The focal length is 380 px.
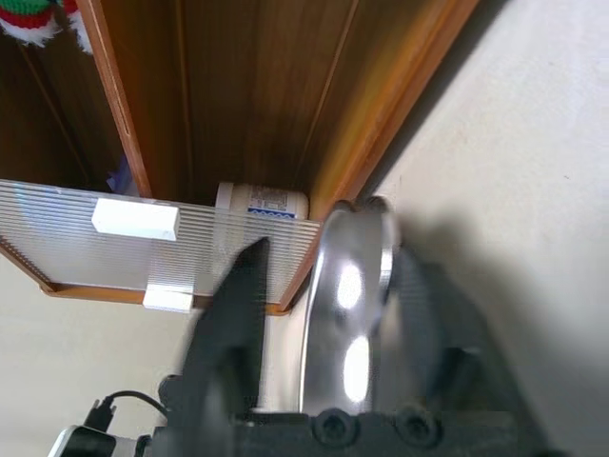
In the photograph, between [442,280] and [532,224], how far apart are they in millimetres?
40

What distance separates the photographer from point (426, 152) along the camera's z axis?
0.586 feet

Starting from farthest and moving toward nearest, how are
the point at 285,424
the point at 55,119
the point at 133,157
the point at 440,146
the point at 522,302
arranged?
the point at 55,119
the point at 133,157
the point at 440,146
the point at 522,302
the point at 285,424

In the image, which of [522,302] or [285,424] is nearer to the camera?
[285,424]

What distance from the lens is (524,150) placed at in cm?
11.5

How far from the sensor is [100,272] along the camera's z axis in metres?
0.41

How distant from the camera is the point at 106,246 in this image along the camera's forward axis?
0.35 meters

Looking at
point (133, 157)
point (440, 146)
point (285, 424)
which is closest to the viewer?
point (285, 424)

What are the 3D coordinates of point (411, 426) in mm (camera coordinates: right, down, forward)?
(19, 33, 62)

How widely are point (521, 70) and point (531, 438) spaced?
0.360 ft

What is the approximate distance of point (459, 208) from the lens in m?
0.15

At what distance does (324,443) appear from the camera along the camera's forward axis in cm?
6.0

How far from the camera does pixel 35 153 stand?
15.66 inches

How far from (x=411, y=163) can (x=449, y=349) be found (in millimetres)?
135

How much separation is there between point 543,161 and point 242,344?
9.8 cm

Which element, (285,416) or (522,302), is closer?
(285,416)

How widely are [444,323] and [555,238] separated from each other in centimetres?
4.6

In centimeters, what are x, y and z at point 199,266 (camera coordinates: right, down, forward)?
(-10.2, 3.9, 38.2)

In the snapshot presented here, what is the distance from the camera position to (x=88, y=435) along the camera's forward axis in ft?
1.06

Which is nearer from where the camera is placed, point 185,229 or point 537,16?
point 537,16

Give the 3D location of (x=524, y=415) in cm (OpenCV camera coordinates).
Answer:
(4.0, 3.3, 6.6)

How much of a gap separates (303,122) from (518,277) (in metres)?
0.31

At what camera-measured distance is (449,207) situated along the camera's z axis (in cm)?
15.5
